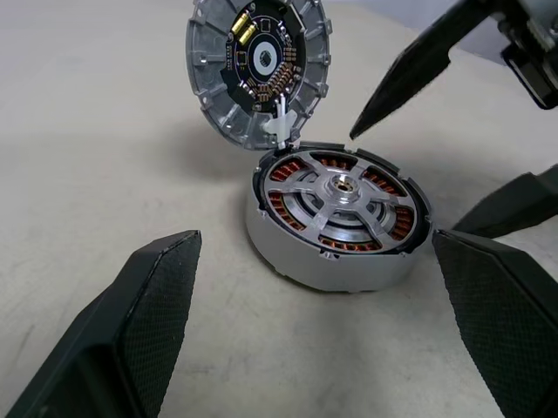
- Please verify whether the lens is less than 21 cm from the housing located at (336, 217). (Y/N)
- Y
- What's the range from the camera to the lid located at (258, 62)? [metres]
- Somewhere near 0.126 m.
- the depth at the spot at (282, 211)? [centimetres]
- Roughly 12.4 cm from the viewpoint.
